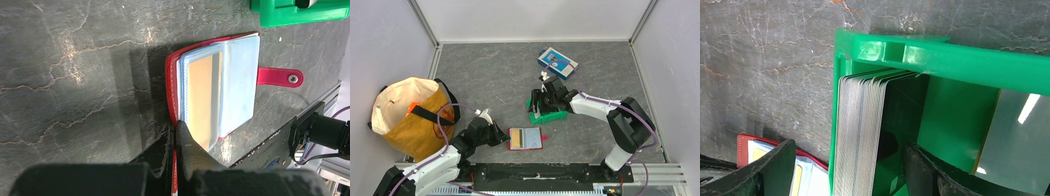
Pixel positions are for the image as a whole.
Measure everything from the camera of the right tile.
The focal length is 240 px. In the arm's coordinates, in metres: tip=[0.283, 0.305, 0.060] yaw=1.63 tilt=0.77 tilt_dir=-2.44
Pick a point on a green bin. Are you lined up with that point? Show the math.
Green bin: at (945, 60)
Spot straight below the gripper: (879, 124)
Gap right in the picture ≈ 0.056 m
Gap up in the picture ≈ 0.055 m
Picture right, in the arm's axes = (cos(yaw), sin(yaw)) = (cos(1.63), sin(1.63)) = (-0.059, 0.998)
Picture up, in the arm's axes = (-sin(yaw), cos(yaw)) = (-0.998, -0.059)
Move = gap right × picture right + gap up × picture up = 0.056 × (-0.059, 0.998) + 0.055 × (-0.998, -0.059) = (-0.058, 0.053) m
Goal = tip + move = (0.283, 0.305) + (-0.058, 0.053) = (0.225, 0.358) m
Distance to move = √((-0.058)² + 0.053²) = 0.079 m
Lined up (within 0.02 m)? 0.079 ≥ 0.02, so no
